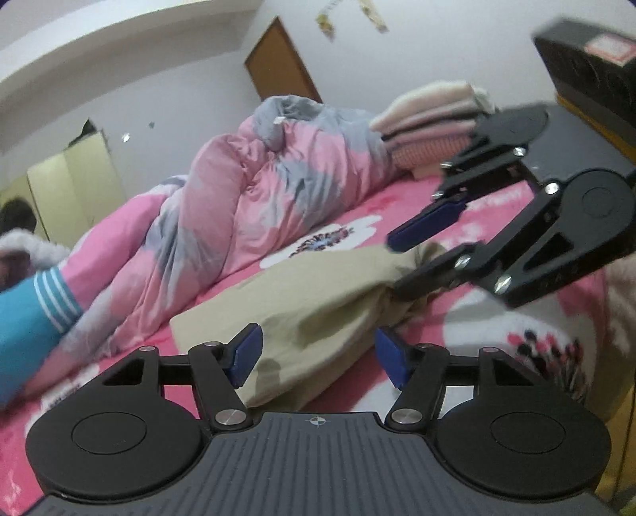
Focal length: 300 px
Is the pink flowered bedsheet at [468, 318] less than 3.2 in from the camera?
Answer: no
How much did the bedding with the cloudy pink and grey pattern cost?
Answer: I can't tell its price from a photo.
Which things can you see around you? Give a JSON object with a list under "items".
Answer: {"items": ["beige cloth", "flowered bedsheet", "pink and grey blanket", "stack of folded fabric", "black gripper", "pale yellow cabinet", "white wall"]}
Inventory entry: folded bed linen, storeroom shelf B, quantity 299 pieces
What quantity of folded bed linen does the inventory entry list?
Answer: 299 pieces
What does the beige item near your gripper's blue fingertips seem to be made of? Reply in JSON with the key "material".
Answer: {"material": "fabric"}
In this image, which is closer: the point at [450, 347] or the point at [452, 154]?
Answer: the point at [450, 347]
